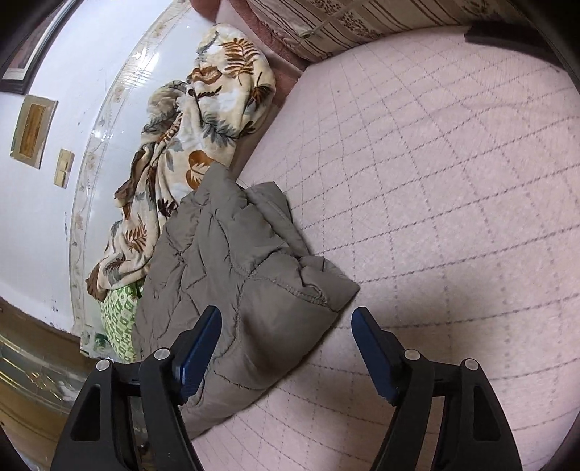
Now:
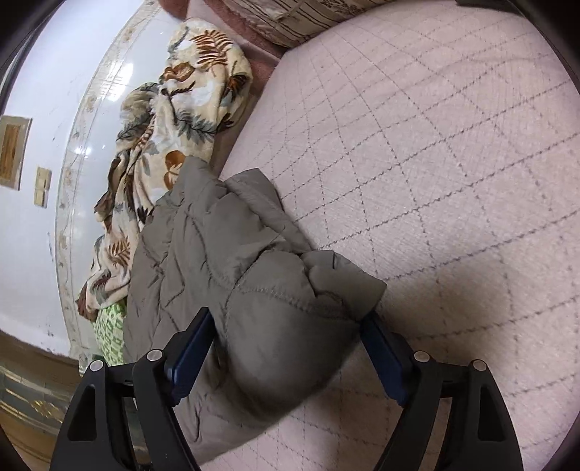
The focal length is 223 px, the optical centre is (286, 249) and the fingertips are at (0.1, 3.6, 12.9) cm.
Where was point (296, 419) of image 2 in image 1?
[288, 390]
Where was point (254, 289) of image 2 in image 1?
[262, 278]
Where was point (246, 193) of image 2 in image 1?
[262, 204]
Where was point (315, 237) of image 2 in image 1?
[313, 244]
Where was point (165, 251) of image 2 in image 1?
[188, 242]
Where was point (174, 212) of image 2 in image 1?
[198, 210]
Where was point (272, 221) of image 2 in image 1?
[280, 230]
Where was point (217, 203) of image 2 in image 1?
[240, 212]
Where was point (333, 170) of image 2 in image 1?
[334, 191]
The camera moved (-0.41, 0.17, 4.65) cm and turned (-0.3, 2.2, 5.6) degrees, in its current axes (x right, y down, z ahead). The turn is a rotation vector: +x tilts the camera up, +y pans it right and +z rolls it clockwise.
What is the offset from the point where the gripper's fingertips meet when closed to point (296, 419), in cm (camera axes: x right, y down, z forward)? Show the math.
In image 1: (288, 390)
Lens distortion: too large to triangulate
Depth ≈ 13.6 cm
Right of the camera ≈ 0.8 cm
Down from the camera ≈ 13.2 cm
Offset = (right, down, depth) - fingertips = (0.8, 13.2, 13.6) - (0.1, 3.6, 12.9) = (0.7, 9.6, 0.7) cm
Between the fingers? no
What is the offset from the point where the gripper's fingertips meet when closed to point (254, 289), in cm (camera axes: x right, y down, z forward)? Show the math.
In image 1: (262, 278)
Lens distortion: small
Corrected for the turn = (262, 278) rotated by (0.3, -2.2, -5.6) degrees = (256, 280)
Parallax in y = 280 - 289 = -9 px, too small to triangulate
Depth ≈ 9.3 cm
Right of the camera = (x - centre x) · depth / focal length = (254 - 286) · 9.3 / 223 = -1.3 cm
Down from the camera = (y - centre y) · depth / focal length = (289 - 249) · 9.3 / 223 = 1.7 cm
Offset = (right, down, depth) - fingertips = (-1.3, 1.7, 9.3) - (0.1, 3.6, 12.9) = (-1.4, -1.9, -3.6) cm
Between the fingers? no
